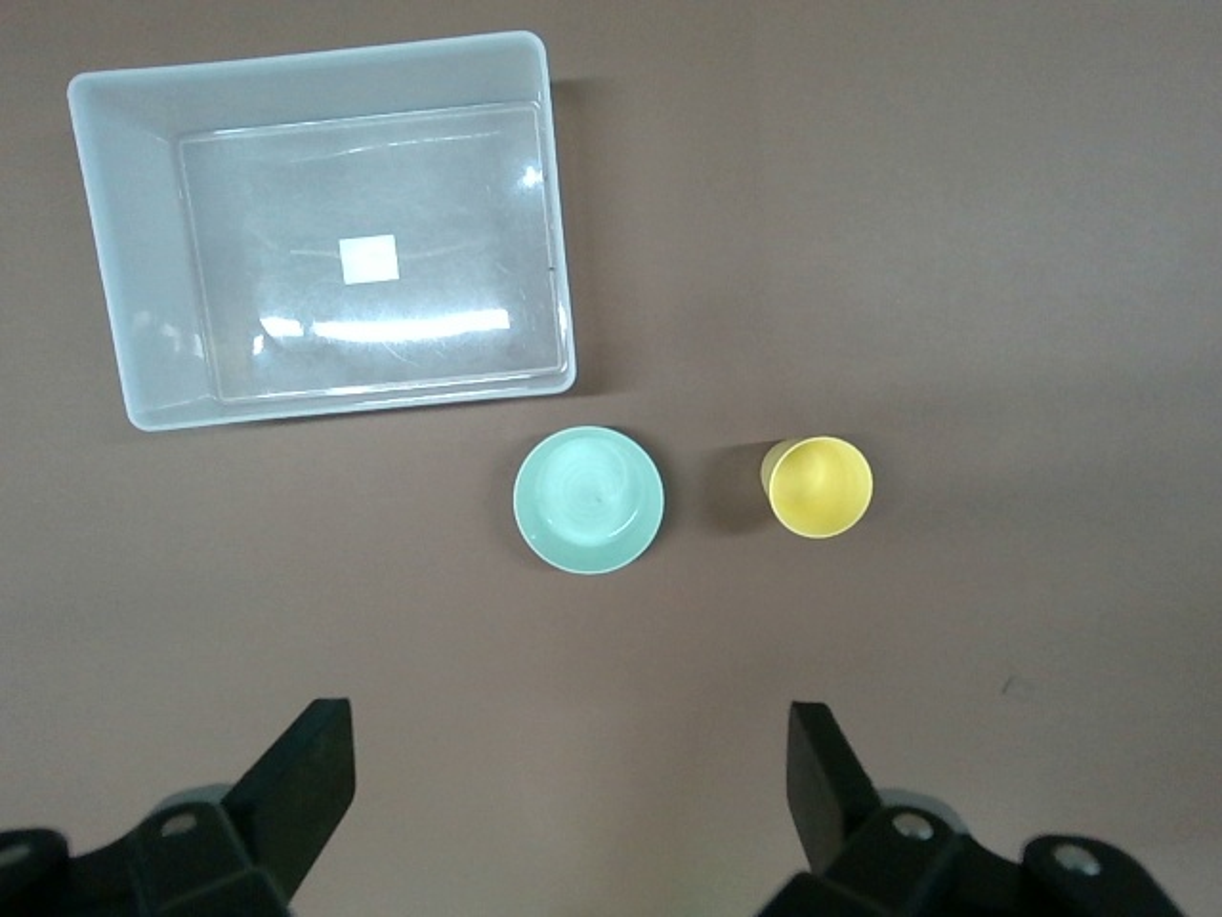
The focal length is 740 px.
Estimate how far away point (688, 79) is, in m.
0.582
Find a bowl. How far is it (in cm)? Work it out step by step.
Pixel: (589, 501)
Edges: (512, 500), (665, 500)
Size in pixels = 665 - 512 = 153 px
Real size: about 12.5 cm
Depth = focal length * real size / size in pixels = 740 * 12.5 / 153 = 60.5 cm
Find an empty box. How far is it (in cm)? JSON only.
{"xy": [115, 230], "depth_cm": 51.5}
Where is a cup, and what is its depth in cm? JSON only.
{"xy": [820, 486], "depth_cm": 61.5}
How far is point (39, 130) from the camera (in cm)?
58.1
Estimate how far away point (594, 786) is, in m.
0.671
